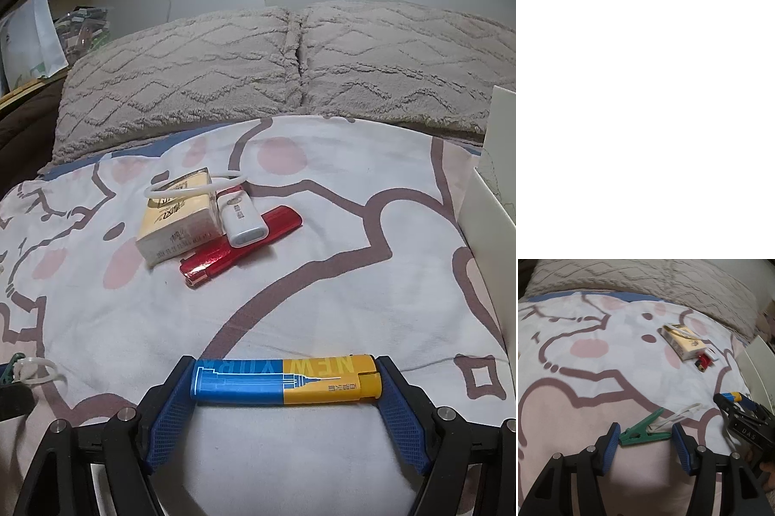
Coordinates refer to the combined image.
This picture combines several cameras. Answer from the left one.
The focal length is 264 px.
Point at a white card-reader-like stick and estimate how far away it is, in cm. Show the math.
Position in the image: (244, 217)
Endpoints: (222, 225), (258, 212)
Span in the image = √((258 − 222)² + (225 − 212)²) = 38 px
Physical span ≈ 2.3 cm
Distance = focal length × physical span ÷ span in the image = 264 × 2.3 ÷ 38 = 16.0 cm
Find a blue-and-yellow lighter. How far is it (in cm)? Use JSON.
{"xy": [286, 380], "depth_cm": 9.9}
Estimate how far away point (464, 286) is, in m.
0.13
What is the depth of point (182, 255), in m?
0.16
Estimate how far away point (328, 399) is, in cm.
9.6
